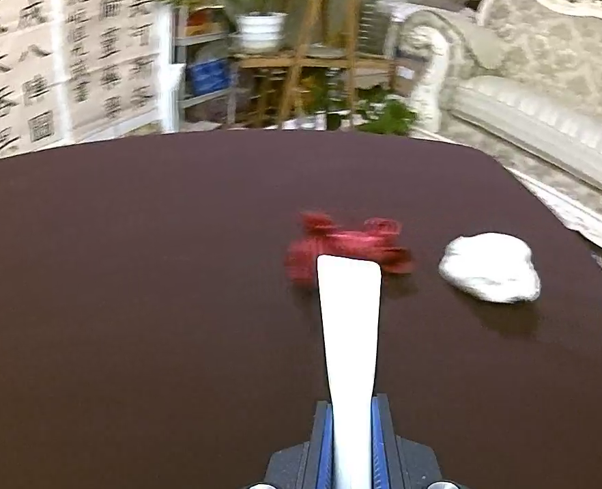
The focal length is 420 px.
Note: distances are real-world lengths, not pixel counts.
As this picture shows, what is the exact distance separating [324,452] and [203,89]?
5.303ft

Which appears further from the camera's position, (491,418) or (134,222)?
(134,222)

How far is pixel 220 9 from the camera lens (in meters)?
1.330

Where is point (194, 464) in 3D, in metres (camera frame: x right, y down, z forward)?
(-0.042, 0.079, 0.136)

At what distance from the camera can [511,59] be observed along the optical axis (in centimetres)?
182.2

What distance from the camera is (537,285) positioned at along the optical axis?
21.3 cm

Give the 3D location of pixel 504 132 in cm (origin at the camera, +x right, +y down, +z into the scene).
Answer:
(77.7, -46.6, 146.8)

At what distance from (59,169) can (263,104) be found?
52.56 inches

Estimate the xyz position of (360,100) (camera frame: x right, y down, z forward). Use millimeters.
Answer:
(229, -604, 1655)

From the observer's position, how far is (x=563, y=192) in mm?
1409

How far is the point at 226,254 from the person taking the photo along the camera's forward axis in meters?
0.235

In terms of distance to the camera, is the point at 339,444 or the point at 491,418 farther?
the point at 491,418

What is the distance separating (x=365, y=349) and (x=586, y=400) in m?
0.142

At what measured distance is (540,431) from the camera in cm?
15.4

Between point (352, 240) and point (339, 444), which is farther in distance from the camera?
point (352, 240)

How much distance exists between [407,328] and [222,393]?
3.80 inches

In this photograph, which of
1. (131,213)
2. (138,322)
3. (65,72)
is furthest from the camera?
(65,72)

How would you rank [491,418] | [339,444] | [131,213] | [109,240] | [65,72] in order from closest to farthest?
[339,444]
[491,418]
[109,240]
[131,213]
[65,72]

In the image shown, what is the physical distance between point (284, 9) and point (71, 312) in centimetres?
138.5

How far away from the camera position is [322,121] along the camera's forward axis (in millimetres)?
1593

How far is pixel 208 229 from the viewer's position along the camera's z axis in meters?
0.254

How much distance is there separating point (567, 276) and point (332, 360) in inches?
8.74

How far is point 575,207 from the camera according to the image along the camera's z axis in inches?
54.58
